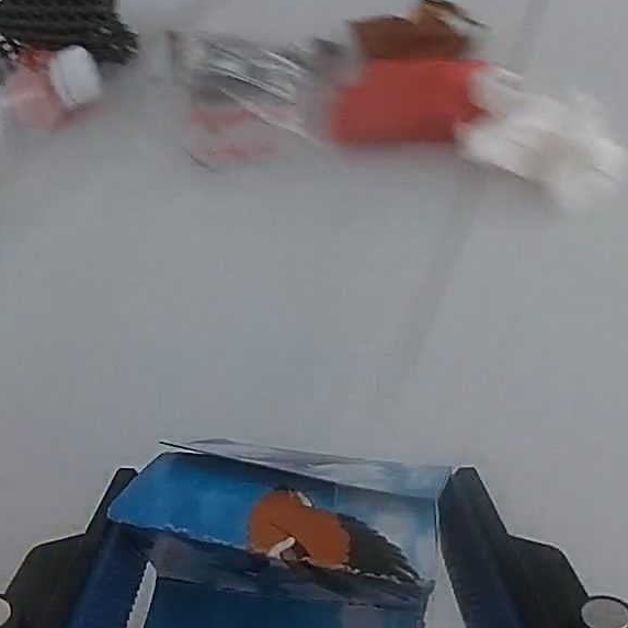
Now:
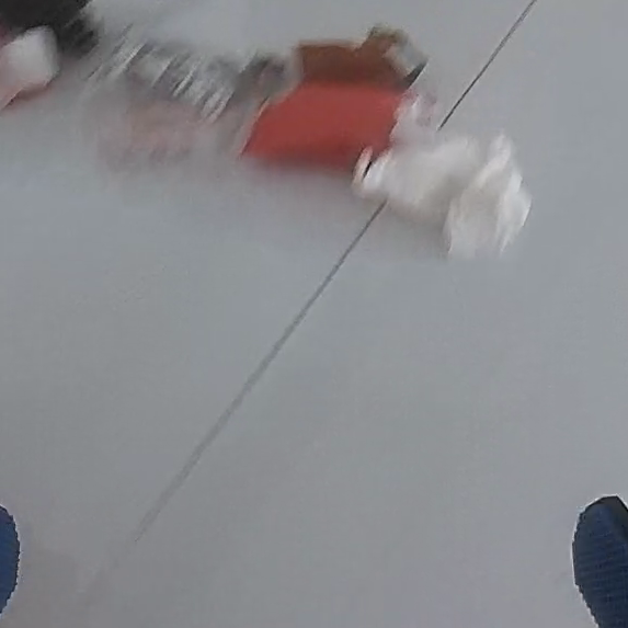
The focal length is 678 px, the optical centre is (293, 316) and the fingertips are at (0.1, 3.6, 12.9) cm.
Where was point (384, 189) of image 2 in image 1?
[486, 154]
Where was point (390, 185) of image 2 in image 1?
[491, 150]
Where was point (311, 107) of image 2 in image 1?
[387, 83]
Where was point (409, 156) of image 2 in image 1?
[501, 118]
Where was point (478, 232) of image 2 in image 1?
[585, 186]
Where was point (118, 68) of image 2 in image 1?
[189, 73]
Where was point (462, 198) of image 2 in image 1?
[561, 153]
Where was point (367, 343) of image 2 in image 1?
[504, 308]
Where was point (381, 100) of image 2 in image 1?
[457, 67]
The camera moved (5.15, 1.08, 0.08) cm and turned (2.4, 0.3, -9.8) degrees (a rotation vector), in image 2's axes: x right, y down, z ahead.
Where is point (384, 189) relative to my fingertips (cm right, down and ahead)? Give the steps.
Match in image 1: (486, 154)
Lens distortion: too large to triangulate
Estimated depth: about 26.5 cm
Right of the camera = (x - centre x) * depth / focal length = (384 - 293) * 26.5 / 678 = 3.6 cm
Down from the camera = (y - centre y) * depth / focal length = (189 - 316) * 26.5 / 678 = -5.0 cm
From the fingertips = (right, down, depth) - fingertips = (3.6, -5.0, 26.5) - (0.1, 3.6, 12.9) = (3.5, -8.6, 13.6) cm
Between the fingers? no
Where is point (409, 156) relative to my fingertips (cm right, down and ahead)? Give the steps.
Match in image 1: (501, 118)
Lens distortion: too large to triangulate
Estimated depth: about 25.9 cm
Right of the camera: about 4.6 cm
Down from the camera: about -6.3 cm
From the fingertips = (right, down, depth) - fingertips = (4.6, -6.3, 25.9) - (0.1, 3.6, 12.9) = (4.5, -9.9, 13.0) cm
Between the fingers? no
